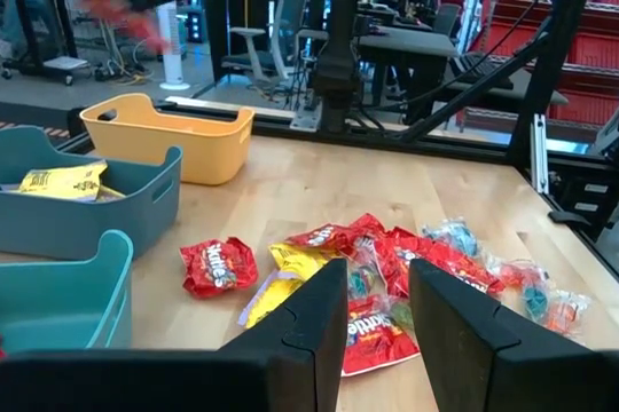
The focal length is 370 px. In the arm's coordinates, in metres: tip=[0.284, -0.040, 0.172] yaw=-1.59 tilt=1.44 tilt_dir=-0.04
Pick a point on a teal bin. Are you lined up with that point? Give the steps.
Teal bin: pixel (33, 224)
Going straight down, the gripper lands: below the picture
Error right in the picture ≈ -0.273 m
Error up in the picture ≈ 0.186 m
Picture right, in the arm's axes = (cos(yaw), sin(yaw)) = (cos(-1.59), sin(-1.59)) = (-0.019, -1.000)
Picture up, in the arm's axes = (-sin(yaw), cos(yaw)) = (1.000, -0.019)
Move = error right · picture right + error up · picture up = -0.273 · (-0.019, -1.000) + 0.186 · (1.000, -0.019) = (0.191, 0.269) m
New position = tip + move = (0.284, -0.040) + (0.191, 0.269) = (0.475, 0.229) m
Distance to move = √(0.191² + 0.269²) = 0.330 m
Lined up (within 0.02 m)? 0.330 ≥ 0.02, so no
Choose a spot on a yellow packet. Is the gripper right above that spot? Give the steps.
Yellow packet: pixel (71, 183)
Going straight down, the gripper lands: below the picture
Error right in the picture ≈ -0.299 m
Error up in the picture ≈ 0.273 m
Picture right, in the arm's axes = (cos(yaw), sin(yaw)) = (cos(-1.59), sin(-1.59)) = (-0.019, -1.000)
Picture up, in the arm's axes = (-sin(yaw), cos(yaw)) = (1.000, -0.019)
Move = error right · picture right + error up · picture up = -0.299 · (-0.019, -1.000) + 0.273 · (1.000, -0.019) = (0.279, 0.294) m
New position = tip + move = (0.284, -0.040) + (0.279, 0.294) = (0.563, 0.254) m
Distance to move = √(0.279² + 0.294²) = 0.405 m
Lined up (within 0.02 m)? 0.405 ≥ 0.02, so no
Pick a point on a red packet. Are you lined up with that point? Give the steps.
Red packet: pixel (219, 263)
Going straight down, the gripper lands: below the picture
Error right in the picture ≈ -0.119 m
Error up in the picture ≈ 0.198 m
Picture right, in the arm's axes = (cos(yaw), sin(yaw)) = (cos(-1.59), sin(-1.59)) = (-0.019, -1.000)
Picture up, in the arm's axes = (-sin(yaw), cos(yaw)) = (1.000, -0.019)
Move = error right · picture right + error up · picture up = -0.119 · (-0.019, -1.000) + 0.198 · (1.000, -0.019) = (0.200, 0.115) m
New position = tip + move = (0.284, -0.040) + (0.200, 0.115) = (0.484, 0.075) m
Distance to move = √(0.200² + 0.115²) = 0.231 m
Lined up (within 0.02 m)? 0.231 ≥ 0.02, so no
